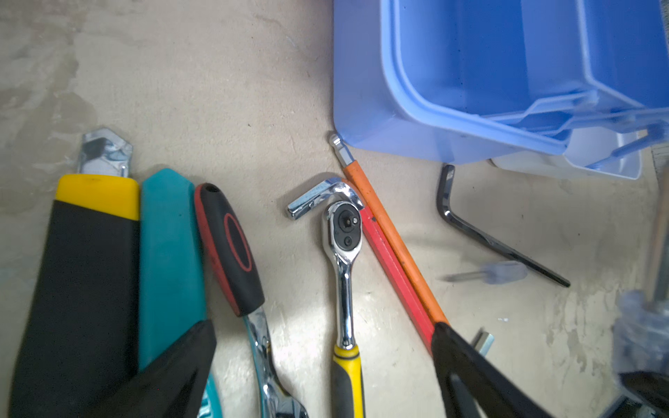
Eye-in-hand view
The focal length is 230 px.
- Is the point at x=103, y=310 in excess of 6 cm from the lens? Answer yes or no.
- Yes.
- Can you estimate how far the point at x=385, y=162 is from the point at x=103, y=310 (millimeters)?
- 182 mm.
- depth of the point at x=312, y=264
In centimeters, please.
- 15.3 cm.
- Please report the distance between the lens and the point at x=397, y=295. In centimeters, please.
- 17.5 cm.
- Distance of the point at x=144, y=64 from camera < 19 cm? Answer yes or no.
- Yes.
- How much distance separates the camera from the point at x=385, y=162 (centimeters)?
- 18.3 cm.
